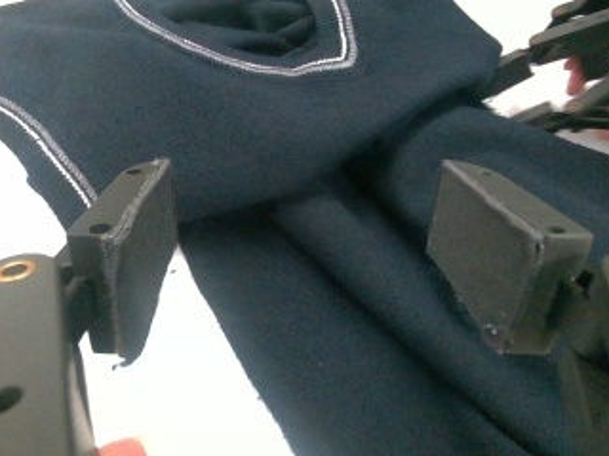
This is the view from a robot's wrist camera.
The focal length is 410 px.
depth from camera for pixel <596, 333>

2.9 inches

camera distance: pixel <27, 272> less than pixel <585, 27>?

yes

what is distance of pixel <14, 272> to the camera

2.8 inches

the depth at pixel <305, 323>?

7.6 inches

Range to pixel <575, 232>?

3.2 inches

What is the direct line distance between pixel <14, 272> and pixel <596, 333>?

4.1 inches

